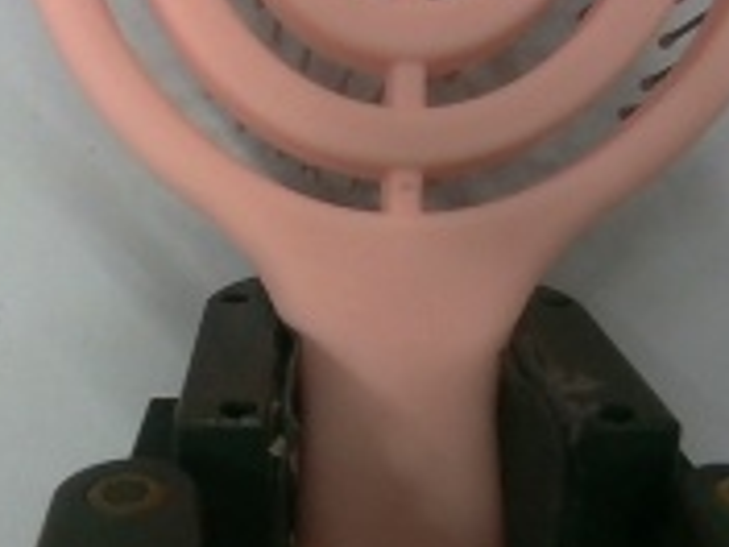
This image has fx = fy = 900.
If you measured straight from the spot at (308, 258) to the handle located at (399, 433) with a ruler, what would you get in centimeters?
Answer: 1.6 cm
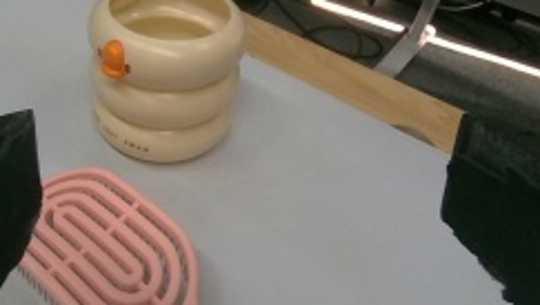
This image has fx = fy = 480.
If you measured straight from the brush located at (105, 259) to the spot at (38, 30) with a ruler, what would you get?
A: 39.3 cm B: 27.2 cm
Answer: B: 27.2 cm
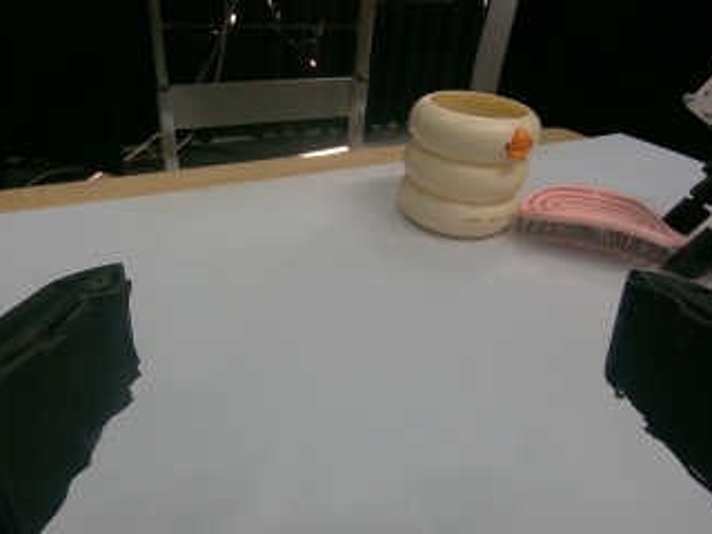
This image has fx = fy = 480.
If you measured straight from the spot at (377, 83) to the cream ringed holder located at (472, 156) with a ruler, what would you get?
A: 128.7 cm B: 214.2 cm C: 77.4 cm D: 356.3 cm
Answer: B: 214.2 cm
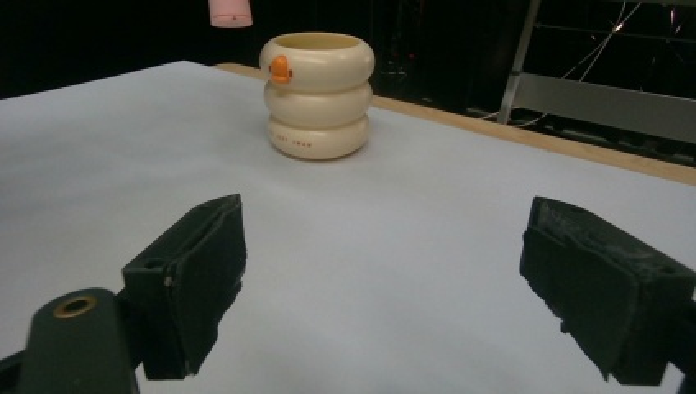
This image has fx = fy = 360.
If you measured straight from the cup located at (317, 94) to the spot at (92, 99) with a ruler, what would you get?
A: 34.8 cm B: 75.4 cm
Answer: A: 34.8 cm
